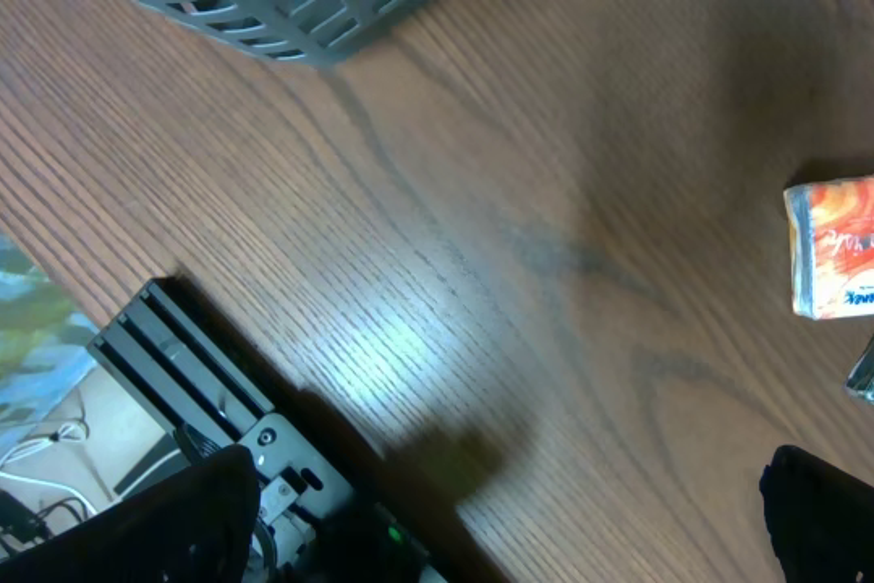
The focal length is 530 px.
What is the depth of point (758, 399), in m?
0.311
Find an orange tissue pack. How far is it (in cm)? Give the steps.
Location: (845, 211)
Edge pixels: (841, 180), (853, 314)
Apparent size = sqrt((853 - 841)**2 + (314 - 180)**2) = 135 px
Real size ~ 7.1 cm
Distance = focal length * real size / apparent size = 530 * 7.1 / 135 = 27.9 cm
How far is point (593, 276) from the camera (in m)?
0.311
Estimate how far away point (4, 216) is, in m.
0.324
